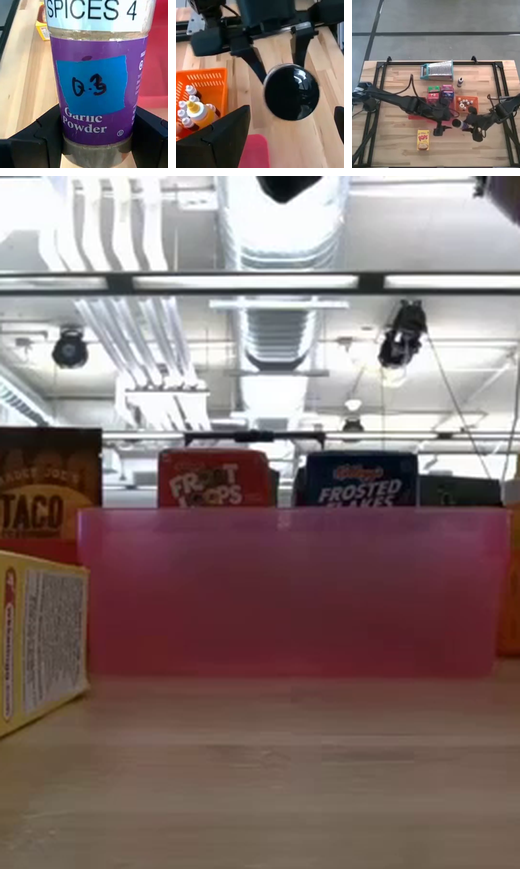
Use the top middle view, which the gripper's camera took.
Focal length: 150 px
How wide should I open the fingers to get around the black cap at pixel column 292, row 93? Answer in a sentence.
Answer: Side to side, the width of the black cap at pixel column 292, row 93 is about 4.3cm.
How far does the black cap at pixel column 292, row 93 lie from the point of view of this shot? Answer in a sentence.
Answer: The distance from the camera to the black cap at pixel column 292, row 93 is 11.7cm.
